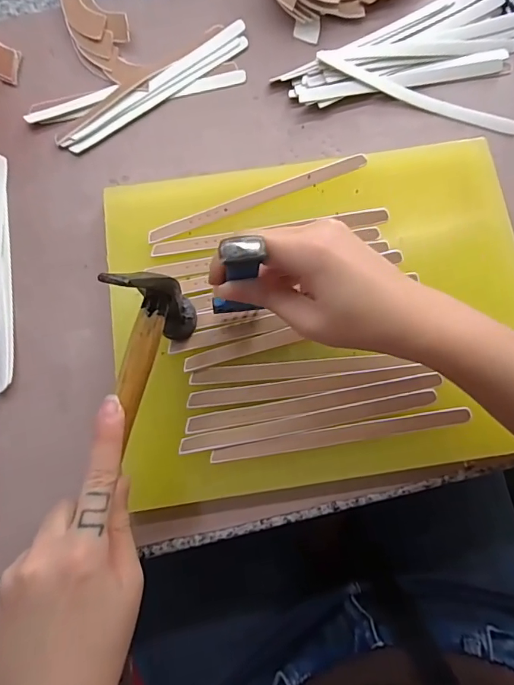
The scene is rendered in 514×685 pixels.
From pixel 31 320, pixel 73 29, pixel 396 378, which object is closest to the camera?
pixel 396 378

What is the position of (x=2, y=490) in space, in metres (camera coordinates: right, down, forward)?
(-0.201, 0.116, 0.368)

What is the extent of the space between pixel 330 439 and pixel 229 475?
0.09m

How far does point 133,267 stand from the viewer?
378mm

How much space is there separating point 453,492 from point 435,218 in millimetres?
343

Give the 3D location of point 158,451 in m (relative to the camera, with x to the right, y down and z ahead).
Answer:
(-0.079, 0.087, 0.370)

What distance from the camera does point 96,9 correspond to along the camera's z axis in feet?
1.41

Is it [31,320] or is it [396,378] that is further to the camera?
[31,320]

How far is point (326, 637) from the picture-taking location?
1.462ft

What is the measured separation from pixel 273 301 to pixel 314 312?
0.098 ft

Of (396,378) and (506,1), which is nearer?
(396,378)

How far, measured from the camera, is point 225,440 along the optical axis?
34.9 centimetres

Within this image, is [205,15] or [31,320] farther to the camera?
[205,15]

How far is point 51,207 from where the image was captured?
0.41 metres

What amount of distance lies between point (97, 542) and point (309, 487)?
16.9cm

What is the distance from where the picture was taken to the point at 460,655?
387 millimetres

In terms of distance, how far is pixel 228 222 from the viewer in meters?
0.39

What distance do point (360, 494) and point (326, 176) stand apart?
268 millimetres

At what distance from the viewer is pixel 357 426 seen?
36.1cm

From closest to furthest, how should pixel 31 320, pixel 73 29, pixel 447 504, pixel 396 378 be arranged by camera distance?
pixel 396 378
pixel 31 320
pixel 73 29
pixel 447 504

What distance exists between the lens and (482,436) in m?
0.35

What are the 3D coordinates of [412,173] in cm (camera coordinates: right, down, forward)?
(13.3, -14.4, 37.3)

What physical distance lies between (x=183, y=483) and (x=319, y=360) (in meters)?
0.14
